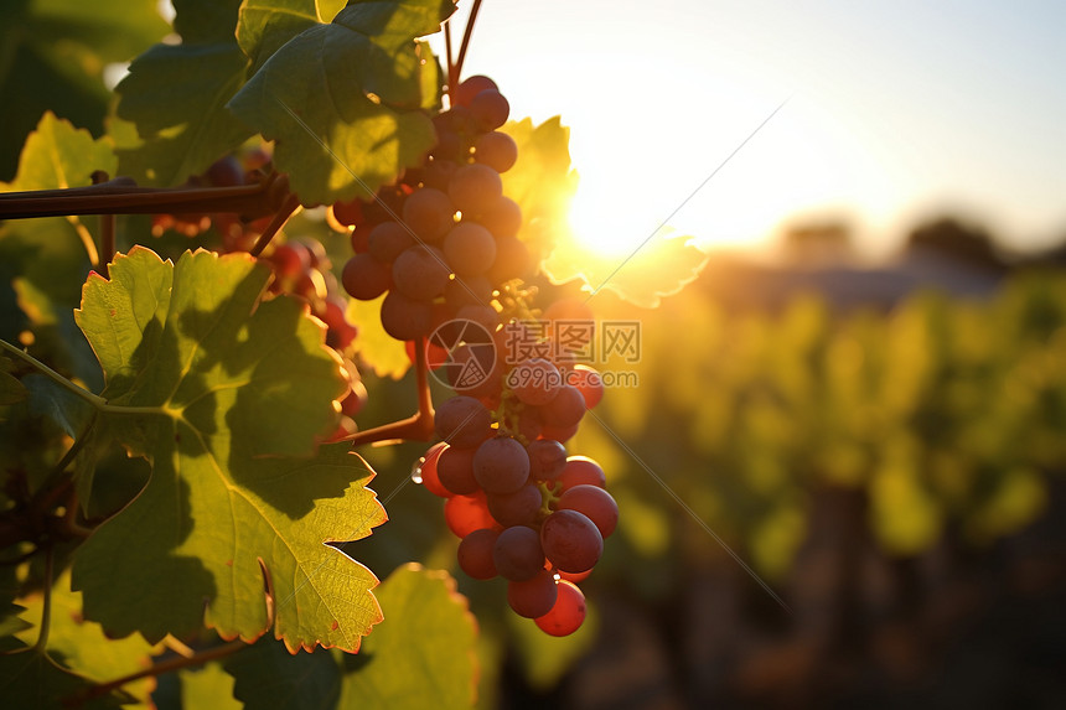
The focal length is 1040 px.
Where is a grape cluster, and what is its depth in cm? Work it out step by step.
Position in the image: (513, 389)
Edges: (434, 117), (563, 632)
Apparent span = √((563 - 434)² + (632 - 117)²) = 531 px
Real span ≈ 14.8 cm
Distance from the camera = focal length · real span / apparent span = 1040 · 14.8 / 531 = 29.0 cm
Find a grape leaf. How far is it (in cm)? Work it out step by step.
Position in the image: (222, 460)
Edges: (177, 263), (263, 631)
Apparent span = √((263 - 177)² + (631 - 263)²) = 378 px
Real span ≈ 9.9 cm
Distance from the camera = focal length · real span / apparent span = 1040 · 9.9 / 378 = 27.2 cm
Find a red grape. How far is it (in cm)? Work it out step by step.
Position in the image: (570, 540)
Edges: (546, 518), (595, 564)
Apparent span = √((595 - 546)² + (564 - 518)²) = 67 px
Real span ≈ 1.8 cm
Distance from the camera = focal length · real span / apparent span = 1040 · 1.8 / 67 = 27.9 cm
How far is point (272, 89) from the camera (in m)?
0.265
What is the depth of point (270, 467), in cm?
27.1
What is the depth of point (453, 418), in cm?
27.7
